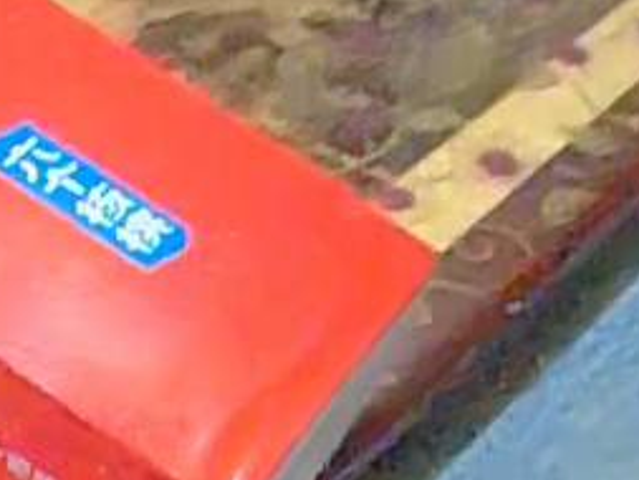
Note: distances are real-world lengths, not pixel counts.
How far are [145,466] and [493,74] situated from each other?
2.005ft

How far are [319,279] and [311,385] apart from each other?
68mm

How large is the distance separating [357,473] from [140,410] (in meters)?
0.269

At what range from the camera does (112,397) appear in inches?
28.38

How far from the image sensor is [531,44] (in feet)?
4.082

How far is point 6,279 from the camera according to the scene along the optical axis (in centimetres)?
74.5

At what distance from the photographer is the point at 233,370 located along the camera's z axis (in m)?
0.746

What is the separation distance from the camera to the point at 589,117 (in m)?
1.171

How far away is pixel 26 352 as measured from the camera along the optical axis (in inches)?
28.59

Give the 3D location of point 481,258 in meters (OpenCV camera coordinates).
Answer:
(0.114, 0.014, 1.049)

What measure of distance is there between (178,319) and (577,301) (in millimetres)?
458

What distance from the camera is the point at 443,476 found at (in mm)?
1005

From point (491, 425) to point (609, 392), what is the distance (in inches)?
4.06

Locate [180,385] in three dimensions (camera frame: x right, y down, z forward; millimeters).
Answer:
(-72, 75, 735)

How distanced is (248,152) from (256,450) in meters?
0.190

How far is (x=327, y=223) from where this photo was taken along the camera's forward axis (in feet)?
2.736

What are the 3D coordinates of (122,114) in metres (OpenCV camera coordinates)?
(-0.114, -0.073, 0.832)

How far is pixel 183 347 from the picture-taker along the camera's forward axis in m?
0.746
